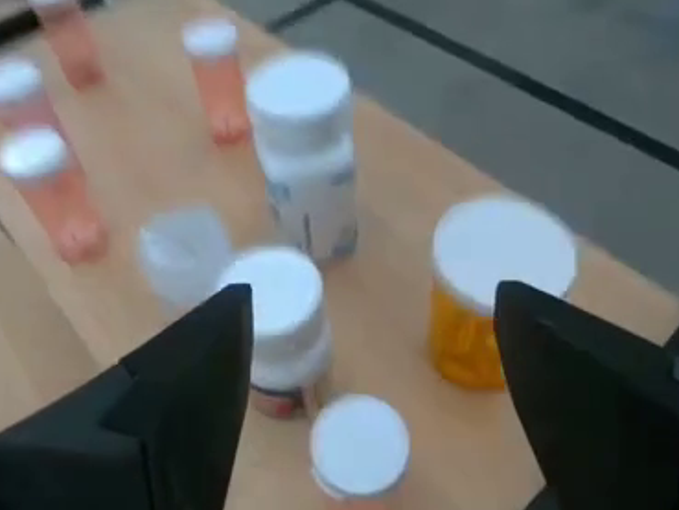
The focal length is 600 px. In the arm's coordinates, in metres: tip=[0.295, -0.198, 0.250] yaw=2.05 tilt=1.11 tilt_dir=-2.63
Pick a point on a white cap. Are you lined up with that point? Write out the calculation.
White cap: pixel (357, 429)
Spot straight below the gripper: (375, 472)
Gap right in the picture ~ -0.004 m
Gap up in the picture ~ 0.012 m
Picture right, in the arm's axes = (cos(yaw), sin(yaw)) = (cos(2.05), sin(2.05)) = (-0.461, 0.887)
Picture up, in the arm's axes = (-sin(yaw), cos(yaw)) = (-0.887, -0.461)
Move = gap right * picture right + gap up * picture up = -0.004 * (-0.461, 0.887) + 0.012 * (-0.887, -0.461) = (-0.009, -0.009) m
New position = tip + move = (0.295, -0.198) + (-0.009, -0.009) = (0.286, -0.207) m
Length of the move = sqrt((-0.009)**2 + (-0.009)**2) = 0.013 m
Lined up (within 0.02 m)? 0.013 < 0.02, so yes
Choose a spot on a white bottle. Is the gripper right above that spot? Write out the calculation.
White bottle: pixel (297, 87)
Spot straight below the gripper: (375, 472)
Gap right in the picture ~ -0.022 m
Gap up in the picture ~ 0.121 m
Picture right, in the arm's axes = (cos(yaw), sin(yaw)) = (cos(2.05), sin(2.05)) = (-0.461, 0.887)
Picture up, in the arm's axes = (-sin(yaw), cos(yaw)) = (-0.887, -0.461)
Move = gap right * picture right + gap up * picture up = -0.022 * (-0.461, 0.887) + 0.121 * (-0.887, -0.461) = (-0.097, -0.075) m
New position = tip + move = (0.295, -0.198) + (-0.097, -0.075) = (0.198, -0.273) m
Length of the move = sqrt((-0.097)**2 + (-0.075)**2) = 0.123 m
Lined up (within 0.02 m)? 0.123 >= 0.02, so no
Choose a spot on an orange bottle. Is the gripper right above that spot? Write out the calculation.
Orange bottle: pixel (35, 162)
Spot straight below the gripper: (375, 472)
Gap right in the picture ~ -0.130 m
Gap up in the picture ~ 0.115 m
Picture right, in the arm's axes = (cos(yaw), sin(yaw)) = (cos(2.05), sin(2.05)) = (-0.461, 0.887)
Picture up, in the arm's axes = (-sin(yaw), cos(yaw)) = (-0.887, -0.461)
Move = gap right * picture right + gap up * picture up = -0.130 * (-0.461, 0.887) + 0.115 * (-0.887, -0.461) = (-0.042, -0.168) m
New position = tip + move = (0.295, -0.198) + (-0.042, -0.168) = (0.253, -0.366) m
Length of the move = sqrt((-0.042)**2 + (-0.168)**2) = 0.173 m
Lined up (within 0.02 m)? 0.173 >= 0.02, so no
